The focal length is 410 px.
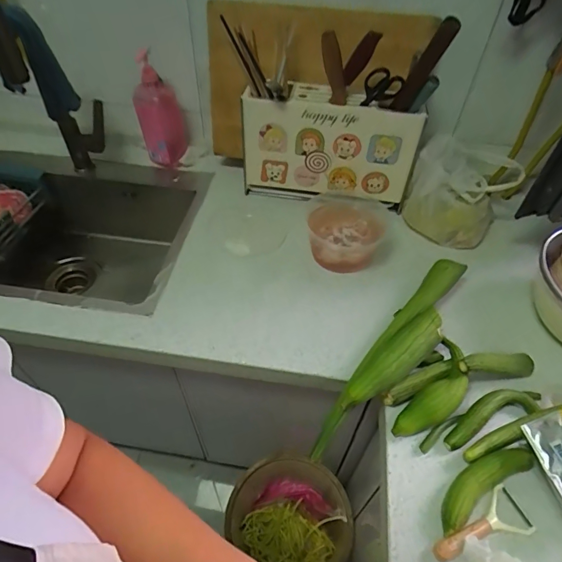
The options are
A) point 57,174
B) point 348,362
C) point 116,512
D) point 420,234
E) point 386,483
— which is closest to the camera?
point 116,512

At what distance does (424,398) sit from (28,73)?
2.706 ft

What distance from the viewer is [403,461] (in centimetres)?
57.3

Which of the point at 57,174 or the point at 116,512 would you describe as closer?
the point at 116,512

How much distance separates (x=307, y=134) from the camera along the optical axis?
801mm

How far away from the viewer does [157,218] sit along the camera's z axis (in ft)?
3.469

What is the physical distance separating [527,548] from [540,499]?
0.066m

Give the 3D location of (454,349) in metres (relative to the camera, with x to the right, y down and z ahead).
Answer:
(0.279, 0.111, 0.655)

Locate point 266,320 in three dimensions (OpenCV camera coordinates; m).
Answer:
(-0.026, 0.072, 0.744)

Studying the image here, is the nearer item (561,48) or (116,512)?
(116,512)

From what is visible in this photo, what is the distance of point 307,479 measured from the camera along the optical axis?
40.66 inches

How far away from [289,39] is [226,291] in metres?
0.500

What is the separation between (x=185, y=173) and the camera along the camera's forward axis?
99.1cm

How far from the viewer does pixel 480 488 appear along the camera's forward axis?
528mm

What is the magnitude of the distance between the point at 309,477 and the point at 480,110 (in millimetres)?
959

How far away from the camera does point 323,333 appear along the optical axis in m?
0.714

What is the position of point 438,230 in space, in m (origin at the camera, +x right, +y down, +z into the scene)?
(0.332, -0.106, 0.856)

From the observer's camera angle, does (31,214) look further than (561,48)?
Yes

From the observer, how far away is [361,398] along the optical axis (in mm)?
580

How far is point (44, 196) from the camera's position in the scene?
999mm

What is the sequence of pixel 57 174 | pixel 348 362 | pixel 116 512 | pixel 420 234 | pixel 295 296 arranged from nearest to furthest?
pixel 116 512 → pixel 348 362 → pixel 295 296 → pixel 420 234 → pixel 57 174

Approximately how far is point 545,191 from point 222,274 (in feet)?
1.972

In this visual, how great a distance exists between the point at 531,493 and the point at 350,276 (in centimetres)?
44.2
